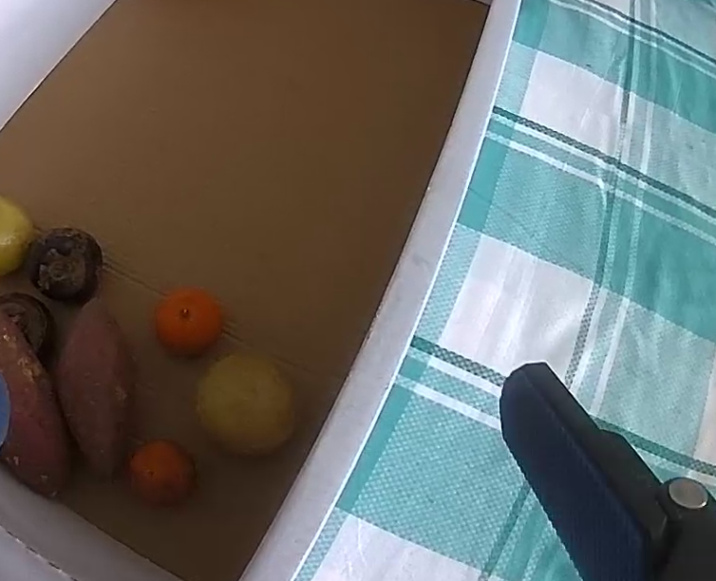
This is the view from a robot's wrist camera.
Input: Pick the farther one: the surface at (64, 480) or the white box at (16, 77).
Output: The white box at (16, 77)
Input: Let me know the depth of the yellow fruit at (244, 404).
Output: 258 millimeters
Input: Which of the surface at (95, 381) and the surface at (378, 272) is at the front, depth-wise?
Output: The surface at (95, 381)
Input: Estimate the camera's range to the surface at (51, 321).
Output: 284 millimeters
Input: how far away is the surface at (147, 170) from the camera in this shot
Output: 337 millimeters
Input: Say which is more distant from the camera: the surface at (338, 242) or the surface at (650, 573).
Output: The surface at (338, 242)
